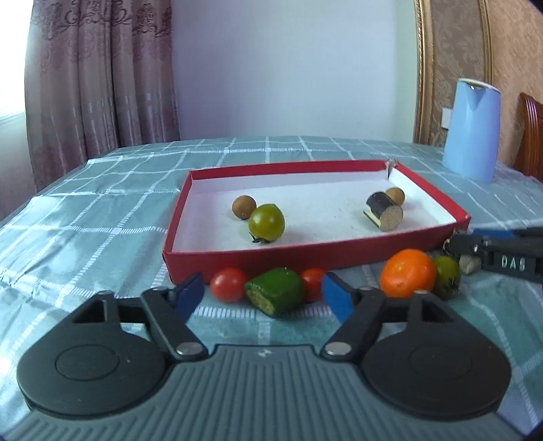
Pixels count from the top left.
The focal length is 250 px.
In the camera image, is the light blue jug seen at column 472, row 141 up or down from the green tomato seen at column 266, row 221?
up
State which way the light blue jug seen at column 472, row 141 must move sideways for it to be horizontally centred in the photo.
left
If the robot picked up the light blue jug seen at column 472, row 141 and carried it to the green tomato seen at column 266, row 221, would that object end up farther from the camera or closer to it than where it started?
closer
Is the green tomato seen at column 266, row 221 too wide for gripper fingers that max out at 6.8 centimetres?
no
